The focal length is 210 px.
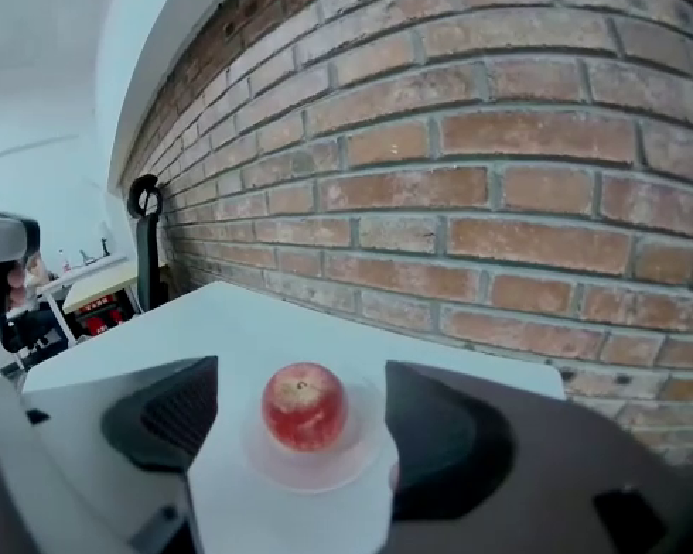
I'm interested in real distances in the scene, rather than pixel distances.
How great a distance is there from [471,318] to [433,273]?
8.3cm

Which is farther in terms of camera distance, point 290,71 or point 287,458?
point 290,71

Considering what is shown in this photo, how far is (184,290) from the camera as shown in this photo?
2.904ft

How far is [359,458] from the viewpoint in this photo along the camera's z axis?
18.0 cm

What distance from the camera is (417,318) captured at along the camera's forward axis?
0.324m

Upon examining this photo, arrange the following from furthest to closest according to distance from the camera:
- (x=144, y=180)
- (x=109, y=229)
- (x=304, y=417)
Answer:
(x=109, y=229), (x=144, y=180), (x=304, y=417)

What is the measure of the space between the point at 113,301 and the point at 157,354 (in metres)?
0.979

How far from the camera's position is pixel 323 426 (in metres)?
0.159

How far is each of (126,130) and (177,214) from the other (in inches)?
20.78

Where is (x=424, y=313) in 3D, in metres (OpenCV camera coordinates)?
(0.116, 0.053, 0.315)

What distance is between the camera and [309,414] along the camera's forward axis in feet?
0.517

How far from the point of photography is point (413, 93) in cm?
20.4

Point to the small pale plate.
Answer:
(321, 476)

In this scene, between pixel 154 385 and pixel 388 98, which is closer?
pixel 154 385

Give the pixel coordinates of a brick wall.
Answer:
(542, 181)

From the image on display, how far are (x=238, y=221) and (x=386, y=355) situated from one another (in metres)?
0.430

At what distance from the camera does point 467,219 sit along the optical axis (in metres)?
0.240

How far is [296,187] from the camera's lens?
338mm

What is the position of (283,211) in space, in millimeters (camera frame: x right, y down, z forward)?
(-115, -123, 373)

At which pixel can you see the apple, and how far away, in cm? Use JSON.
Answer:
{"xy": [303, 407], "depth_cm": 15.9}
